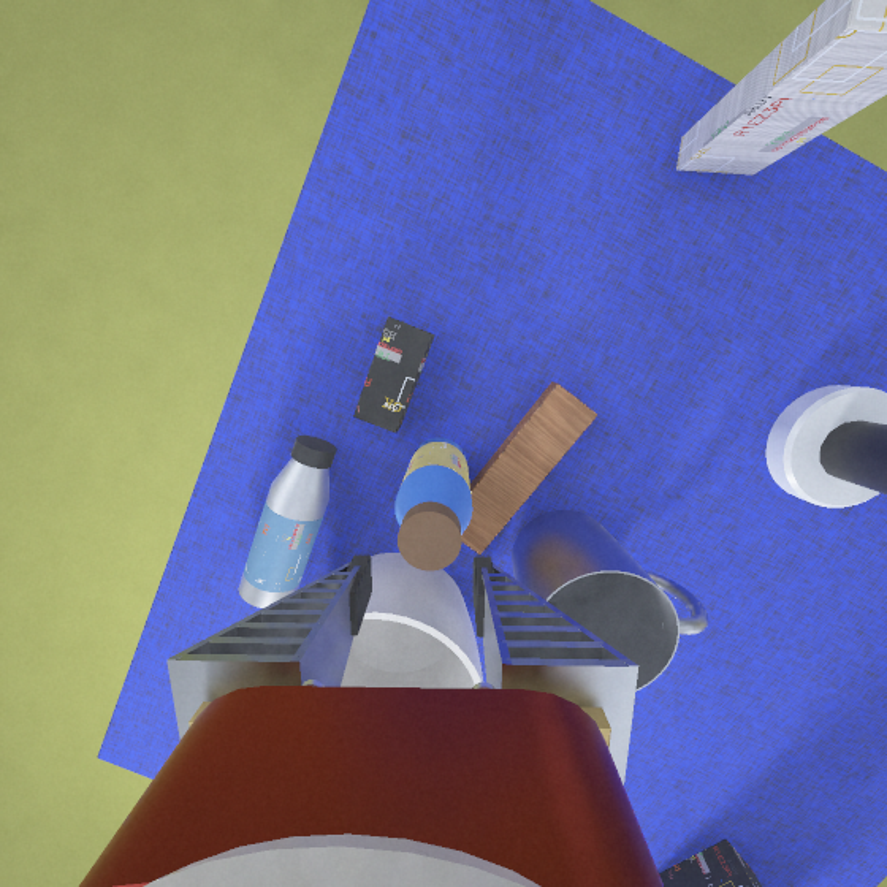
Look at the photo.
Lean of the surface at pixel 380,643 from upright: 90 degrees
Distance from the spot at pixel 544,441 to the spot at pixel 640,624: 141 mm
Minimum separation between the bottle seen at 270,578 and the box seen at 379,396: 31 mm
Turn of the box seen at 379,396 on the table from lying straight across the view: 69 degrees
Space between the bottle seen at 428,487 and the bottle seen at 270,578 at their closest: 55 mm
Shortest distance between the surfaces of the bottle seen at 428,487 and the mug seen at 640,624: 63 mm
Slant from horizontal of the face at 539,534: 88 degrees
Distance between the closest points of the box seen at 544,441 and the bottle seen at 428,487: 7 mm
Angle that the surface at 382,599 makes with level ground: 88 degrees
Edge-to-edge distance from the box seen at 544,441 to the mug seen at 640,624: 19 mm
